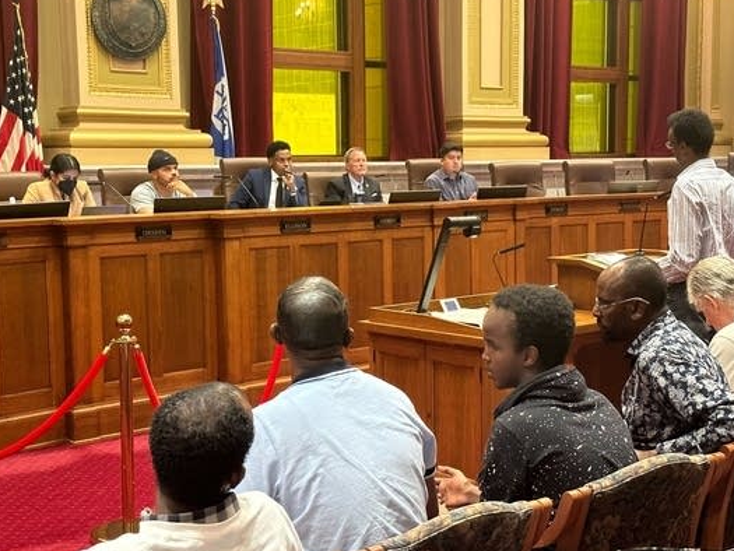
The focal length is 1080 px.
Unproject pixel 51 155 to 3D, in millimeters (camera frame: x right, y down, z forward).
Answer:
(-2250, -851, 7720)

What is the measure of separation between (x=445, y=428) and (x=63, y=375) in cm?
205

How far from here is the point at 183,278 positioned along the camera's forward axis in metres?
5.29

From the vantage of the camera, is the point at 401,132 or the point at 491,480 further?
the point at 401,132

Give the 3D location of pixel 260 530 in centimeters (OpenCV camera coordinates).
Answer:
(-15, 37, 156)

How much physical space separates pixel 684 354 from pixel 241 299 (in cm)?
316

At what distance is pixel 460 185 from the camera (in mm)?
8582

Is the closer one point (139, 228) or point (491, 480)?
point (491, 480)

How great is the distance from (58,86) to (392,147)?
304 cm

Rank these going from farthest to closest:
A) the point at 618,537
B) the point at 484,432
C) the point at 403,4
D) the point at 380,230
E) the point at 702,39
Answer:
the point at 702,39 → the point at 403,4 → the point at 380,230 → the point at 484,432 → the point at 618,537

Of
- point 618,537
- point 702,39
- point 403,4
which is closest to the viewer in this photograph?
point 618,537

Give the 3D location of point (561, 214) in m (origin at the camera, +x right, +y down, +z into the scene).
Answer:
(1.23, -0.39, 6.85)

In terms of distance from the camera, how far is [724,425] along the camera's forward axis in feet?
7.87

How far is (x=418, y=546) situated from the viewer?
171cm

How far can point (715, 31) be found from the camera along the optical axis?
11957 millimetres

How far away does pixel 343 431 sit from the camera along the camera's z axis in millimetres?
2036

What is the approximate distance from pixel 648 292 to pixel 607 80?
30.3 ft

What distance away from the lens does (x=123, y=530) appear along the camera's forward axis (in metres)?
3.72

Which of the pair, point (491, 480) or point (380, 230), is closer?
point (491, 480)

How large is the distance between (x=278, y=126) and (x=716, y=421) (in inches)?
290

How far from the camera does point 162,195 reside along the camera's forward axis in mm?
6815

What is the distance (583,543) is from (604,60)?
10.3 metres

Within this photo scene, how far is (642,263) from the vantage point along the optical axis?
2.83 metres
